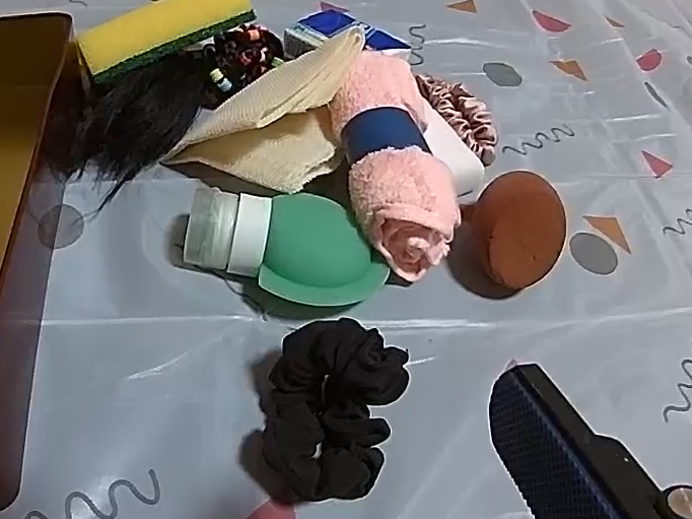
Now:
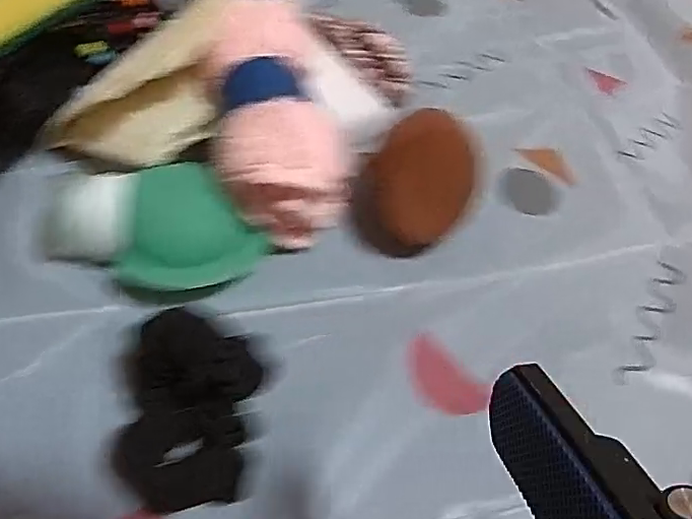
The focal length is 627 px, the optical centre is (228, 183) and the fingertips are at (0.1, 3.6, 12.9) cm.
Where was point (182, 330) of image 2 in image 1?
[336, 339]
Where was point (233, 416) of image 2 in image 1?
[369, 420]
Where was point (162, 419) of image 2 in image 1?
[301, 420]
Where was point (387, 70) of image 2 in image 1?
[476, 131]
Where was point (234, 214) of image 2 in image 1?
[367, 245]
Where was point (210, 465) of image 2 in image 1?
[348, 462]
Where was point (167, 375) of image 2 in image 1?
[307, 381]
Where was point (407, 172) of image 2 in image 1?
[507, 225]
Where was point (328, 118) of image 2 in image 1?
[444, 169]
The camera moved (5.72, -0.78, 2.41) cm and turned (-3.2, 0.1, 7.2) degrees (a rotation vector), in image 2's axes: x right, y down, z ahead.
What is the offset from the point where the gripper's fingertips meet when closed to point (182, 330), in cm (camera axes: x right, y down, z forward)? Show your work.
In image 1: (336, 339)
Lens distortion: small
Without the rotation = (336, 339) rotated by (3.2, -0.1, -7.2) degrees = (350, 288)
Disparity in x = 350 - 182 = 168 px
Pixels from centre = 350 - 228 = 122 px
Depth = (focal length * move right - pixels from centre * move ahead) / disparity = (627 * 5.72 - 122 * 2.41) / 168 = (3586.44 - 294.02) / 168 = 3292.42 / 168 = 19.6 cm
Right of the camera = (x - centre x) * depth / focal length = (182 - 228) * 19.6 / 627 = -1.4 cm
Down from the camera = (y - centre y) * depth / focal length = (330 - 183) * 19.6 / 627 = 4.6 cm
Offset = (right, down, depth) - fingertips = (-1.4, 4.6, 19.6) - (0.1, 3.6, 12.9) = (-1.5, 1.0, 6.7) cm
Between the fingers? no
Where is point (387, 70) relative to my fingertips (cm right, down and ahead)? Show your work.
In image 1: (476, 131)
Lens distortion: too large to triangulate
Depth by eye ~ 32.8 cm
Right of the camera ~ 8.6 cm
Down from the camera ~ -6.1 cm
Offset = (right, down, depth) - fingertips = (8.6, -6.1, 32.8) - (0.1, 3.6, 12.9) = (8.5, -9.7, 19.9) cm
Between the fingers? no
